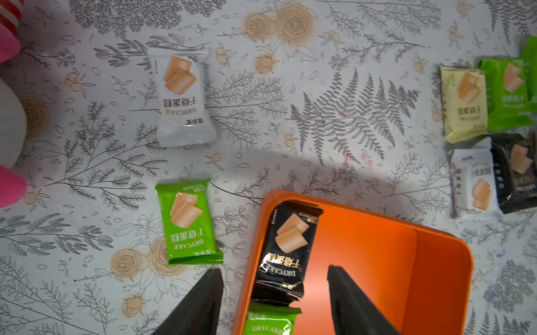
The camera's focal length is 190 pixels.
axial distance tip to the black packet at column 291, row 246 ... 58mm.
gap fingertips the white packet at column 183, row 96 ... 164mm.
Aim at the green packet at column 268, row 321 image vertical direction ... Down.
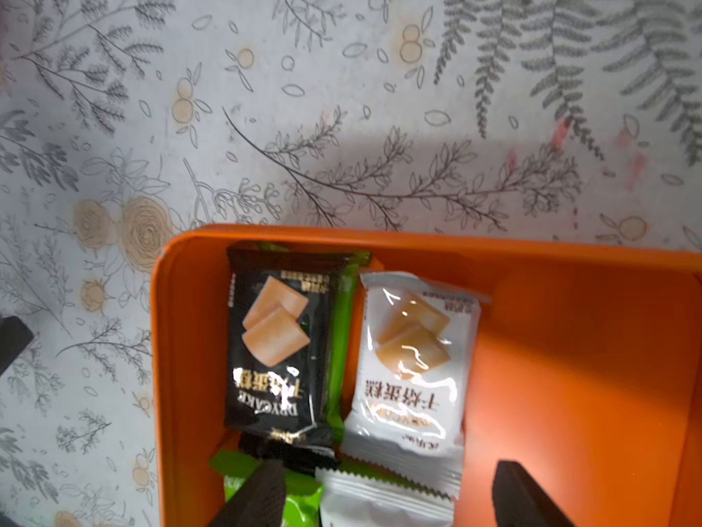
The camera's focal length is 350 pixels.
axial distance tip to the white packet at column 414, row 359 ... 44mm.
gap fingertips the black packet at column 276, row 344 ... 66mm.
